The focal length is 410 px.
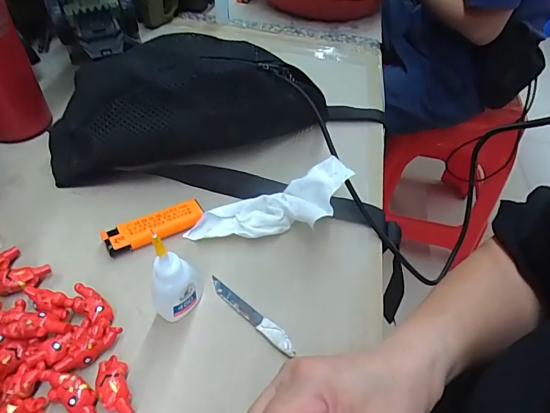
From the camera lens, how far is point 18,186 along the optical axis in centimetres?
36.8

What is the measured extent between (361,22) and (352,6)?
36 millimetres

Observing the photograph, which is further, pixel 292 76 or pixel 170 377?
pixel 292 76

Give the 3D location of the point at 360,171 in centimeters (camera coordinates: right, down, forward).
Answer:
(9.6, -4.0, 46.3)

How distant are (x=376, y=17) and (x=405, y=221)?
2.040ft

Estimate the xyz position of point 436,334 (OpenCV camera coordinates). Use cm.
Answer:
(10.4, 8.2, 26.5)

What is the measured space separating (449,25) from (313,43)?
0.34 meters

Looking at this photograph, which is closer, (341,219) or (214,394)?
(214,394)

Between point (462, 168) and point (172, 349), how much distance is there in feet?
3.22

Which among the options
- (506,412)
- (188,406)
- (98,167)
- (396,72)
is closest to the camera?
(506,412)

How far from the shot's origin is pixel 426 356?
0.24 m

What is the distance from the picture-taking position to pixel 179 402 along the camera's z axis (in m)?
0.26

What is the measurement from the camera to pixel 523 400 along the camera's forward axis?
197mm

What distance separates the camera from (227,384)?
0.27 m

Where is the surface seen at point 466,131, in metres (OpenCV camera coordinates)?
(0.448, -0.177, 0.962)

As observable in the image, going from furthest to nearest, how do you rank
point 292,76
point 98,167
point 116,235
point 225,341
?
point 292,76, point 98,167, point 116,235, point 225,341

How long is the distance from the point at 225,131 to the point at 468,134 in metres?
0.78

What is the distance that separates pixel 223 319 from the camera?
29.6cm

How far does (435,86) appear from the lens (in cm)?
84.3

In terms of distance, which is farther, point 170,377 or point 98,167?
point 98,167

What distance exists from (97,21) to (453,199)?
4.332 ft

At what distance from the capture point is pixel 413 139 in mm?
992

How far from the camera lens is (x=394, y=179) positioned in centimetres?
107.5
